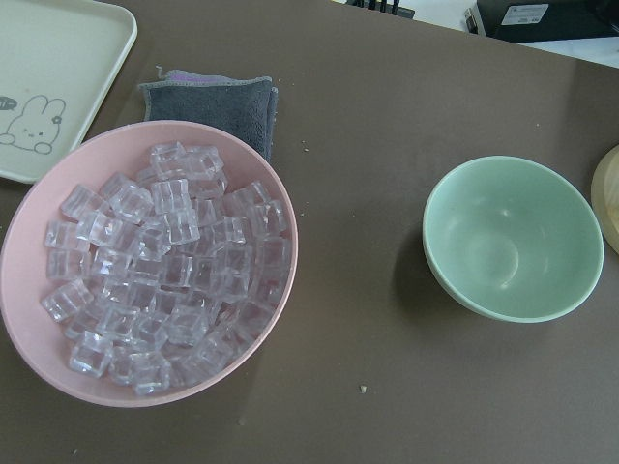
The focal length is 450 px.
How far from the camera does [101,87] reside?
460 mm

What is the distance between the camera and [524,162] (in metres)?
0.361

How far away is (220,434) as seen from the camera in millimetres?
344

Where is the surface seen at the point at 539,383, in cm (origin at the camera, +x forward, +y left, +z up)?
(35.4, -18.1, -12.1)

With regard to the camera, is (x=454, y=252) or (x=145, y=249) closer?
(x=145, y=249)

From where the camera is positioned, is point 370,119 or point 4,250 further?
point 370,119

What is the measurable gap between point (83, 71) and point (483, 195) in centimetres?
41.8

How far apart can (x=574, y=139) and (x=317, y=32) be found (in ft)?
0.931

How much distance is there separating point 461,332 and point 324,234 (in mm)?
142

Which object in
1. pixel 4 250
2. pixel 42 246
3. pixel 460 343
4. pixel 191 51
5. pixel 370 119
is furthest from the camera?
pixel 191 51

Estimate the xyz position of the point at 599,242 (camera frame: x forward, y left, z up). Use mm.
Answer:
(336, -217, -9)

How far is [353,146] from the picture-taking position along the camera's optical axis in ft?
1.422

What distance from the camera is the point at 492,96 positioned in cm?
45.2

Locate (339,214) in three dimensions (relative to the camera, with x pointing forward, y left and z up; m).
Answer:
(0.408, -0.027, 0.015)

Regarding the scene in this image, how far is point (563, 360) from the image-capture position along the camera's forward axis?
1.183 ft

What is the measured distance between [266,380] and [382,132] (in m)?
0.253

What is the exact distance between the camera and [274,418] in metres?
0.348

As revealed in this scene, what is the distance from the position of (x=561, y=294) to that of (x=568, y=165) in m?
0.150

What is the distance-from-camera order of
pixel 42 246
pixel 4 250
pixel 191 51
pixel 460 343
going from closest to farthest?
pixel 4 250, pixel 42 246, pixel 460 343, pixel 191 51

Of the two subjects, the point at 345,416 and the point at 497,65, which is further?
the point at 497,65

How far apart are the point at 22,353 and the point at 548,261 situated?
385mm

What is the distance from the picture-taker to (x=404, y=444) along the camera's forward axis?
34.0 cm

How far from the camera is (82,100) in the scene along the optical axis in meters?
0.455
